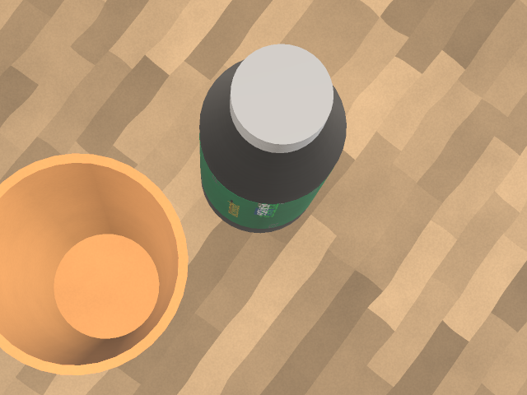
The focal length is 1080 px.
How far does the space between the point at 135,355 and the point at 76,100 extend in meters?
0.15

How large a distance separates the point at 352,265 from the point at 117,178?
0.13 m

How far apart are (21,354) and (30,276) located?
73 mm

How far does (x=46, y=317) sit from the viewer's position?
1.326 ft

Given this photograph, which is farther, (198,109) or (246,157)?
(198,109)

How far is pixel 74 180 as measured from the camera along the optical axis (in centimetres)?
35.8

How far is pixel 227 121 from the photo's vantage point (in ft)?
1.09

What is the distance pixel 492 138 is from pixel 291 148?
16.4cm

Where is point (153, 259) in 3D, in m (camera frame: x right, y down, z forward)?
(-0.044, 0.025, 0.433)

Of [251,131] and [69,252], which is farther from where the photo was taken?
[69,252]

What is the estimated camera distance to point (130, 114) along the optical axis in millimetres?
450

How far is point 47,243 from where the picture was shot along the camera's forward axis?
40.7 centimetres

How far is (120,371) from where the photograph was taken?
0.43 m

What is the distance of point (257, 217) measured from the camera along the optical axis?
39.9 centimetres

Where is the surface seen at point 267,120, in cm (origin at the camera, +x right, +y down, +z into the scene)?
(0.1, -2.2, 31.2)

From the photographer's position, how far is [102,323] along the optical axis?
433 millimetres

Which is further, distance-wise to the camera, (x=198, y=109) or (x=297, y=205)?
(x=198, y=109)
